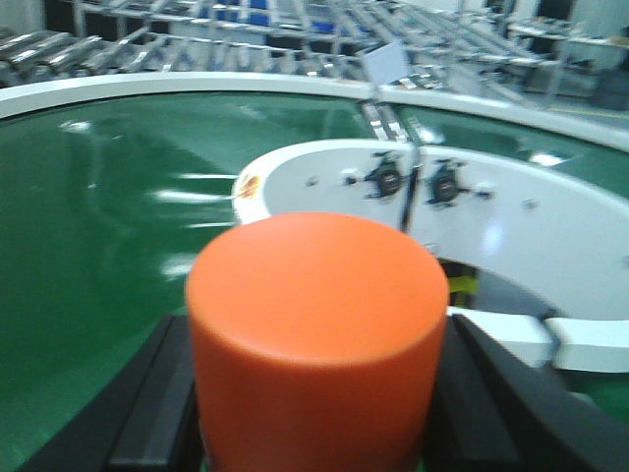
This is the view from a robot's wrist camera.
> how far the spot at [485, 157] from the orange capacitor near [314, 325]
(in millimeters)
My estimate is 910 mm.
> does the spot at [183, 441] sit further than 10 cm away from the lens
no
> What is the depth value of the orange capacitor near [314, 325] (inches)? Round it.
Close to 3 in.
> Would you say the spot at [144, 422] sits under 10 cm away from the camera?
yes
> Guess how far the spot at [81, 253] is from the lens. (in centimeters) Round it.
About 55 cm.
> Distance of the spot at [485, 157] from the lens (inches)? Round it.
36 in or so.
